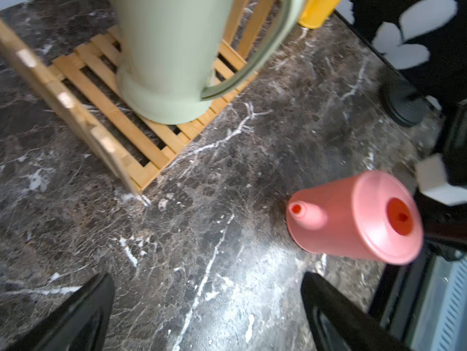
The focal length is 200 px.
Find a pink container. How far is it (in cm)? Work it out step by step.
Location: (354, 217)
Opposite edges: (288, 203), (420, 222)
Size in the image = sqrt((420 - 288)^2 + (222 - 203)^2) = 133 px
Real size ≈ 14.1 cm
Depth = focal length * real size / size in the image = 200 * 14.1 / 133 = 21.2 cm
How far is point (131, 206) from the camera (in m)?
0.268
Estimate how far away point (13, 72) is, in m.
0.280
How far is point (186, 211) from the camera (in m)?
0.284
